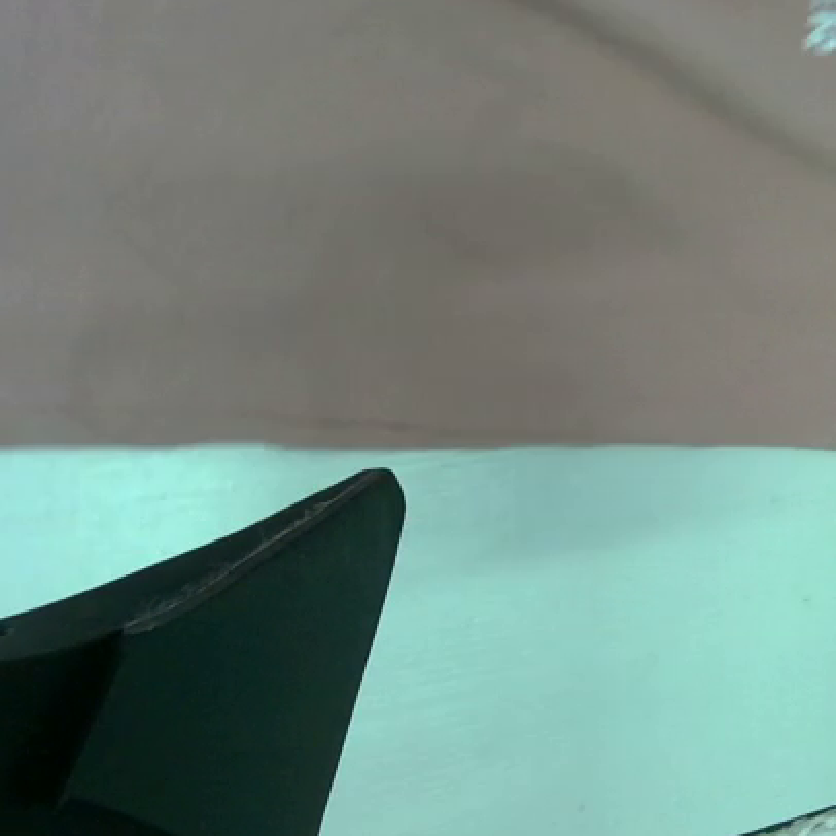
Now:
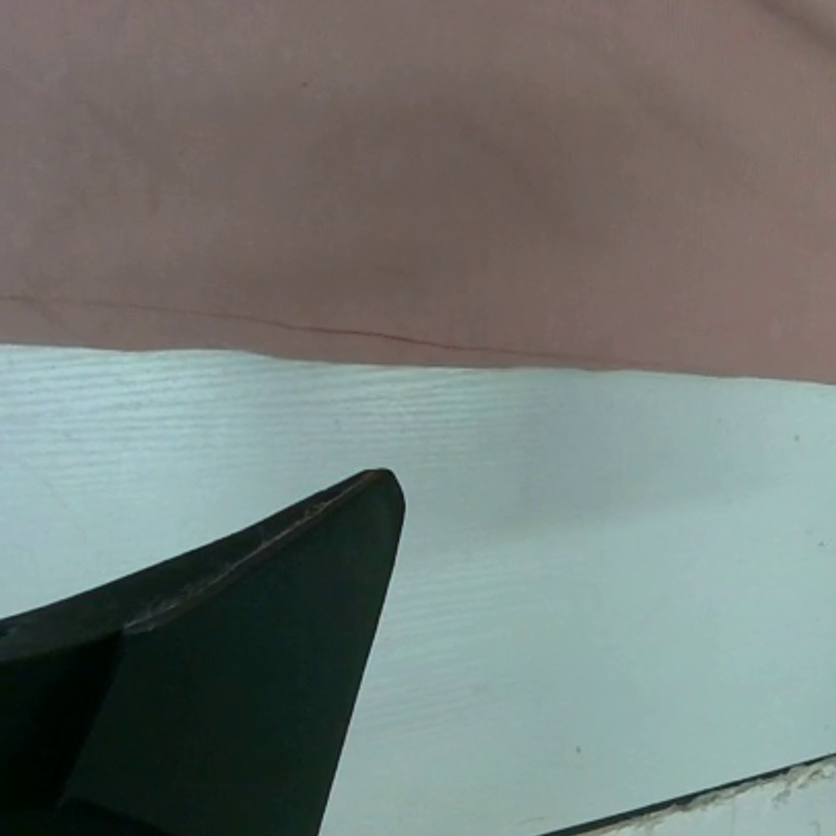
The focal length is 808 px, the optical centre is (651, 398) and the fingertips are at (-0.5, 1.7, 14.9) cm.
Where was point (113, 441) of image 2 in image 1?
[143, 529]
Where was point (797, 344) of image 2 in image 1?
[770, 413]
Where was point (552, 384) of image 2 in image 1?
[542, 458]
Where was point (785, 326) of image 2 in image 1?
[757, 396]
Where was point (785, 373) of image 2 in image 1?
[761, 440]
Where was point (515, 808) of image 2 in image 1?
out of view
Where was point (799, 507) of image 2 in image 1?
[785, 565]
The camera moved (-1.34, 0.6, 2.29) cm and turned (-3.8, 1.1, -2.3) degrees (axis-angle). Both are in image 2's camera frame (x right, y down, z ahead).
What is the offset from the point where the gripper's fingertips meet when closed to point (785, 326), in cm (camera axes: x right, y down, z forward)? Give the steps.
Same point in image 1: (757, 396)
Lens distortion: small
With the camera's turn undone = (757, 396) rotated by (3.8, -1.1, 2.3) degrees = (743, 346)
Parallax in x = 743 - 785 = -42 px
Pixels from centre = 743 - 651 = 92 px
Depth = (focal length * move right - pixels from centre * move ahead) / parallax = (808 * (-1.34) - 92 * 2.29) / (-42) = (-1082.72 - 210.68) / (-42) = -1293.4 / (-42) = 30.8 cm
Right of the camera = (x - centre x) * depth / focal length = (785 - 651) * 30.8 / 808 = 5.1 cm
Down from the camera = (y - centre y) * depth / focal length = (326 - 398) * 30.8 / 808 = -2.7 cm
From the fingertips = (right, down, depth) - fingertips = (5.1, -2.7, 30.8) - (-0.5, 1.7, 14.9) = (5.6, -4.4, 15.9) cm
Would the fingertips close on that exact spot? no
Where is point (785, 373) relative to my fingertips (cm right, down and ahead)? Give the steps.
Same point in image 1: (761, 440)
Lens distortion: small
With the camera's turn undone = (761, 440) rotated by (3.8, -1.1, 2.3) degrees = (744, 390)
Parallax in x = 744 - 785 = -41 px
Pixels from centre = 744 - 651 = 93 px
Depth = (focal length * move right - pixels from centre * move ahead) / parallax = (808 * (-1.34) - 93 * 2.29) / (-41) = (-1082.72 - 212.97) / (-41) = -1295.69 / (-41) = 31.6 cm
Right of the camera = (x - centre x) * depth / focal length = (785 - 651) * 31.6 / 808 = 5.2 cm
Down from the camera = (y - centre y) * depth / focal length = (373 - 398) * 31.6 / 808 = -1.0 cm
From the fingertips = (right, down, depth) - fingertips = (5.2, -1.0, 31.6) - (-0.5, 1.7, 14.9) = (5.7, -2.7, 16.7) cm
Would the fingertips close on that exact spot? no
